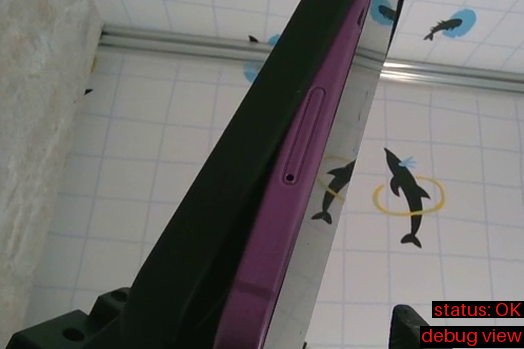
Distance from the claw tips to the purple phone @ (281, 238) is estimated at 3.3 centimetres.
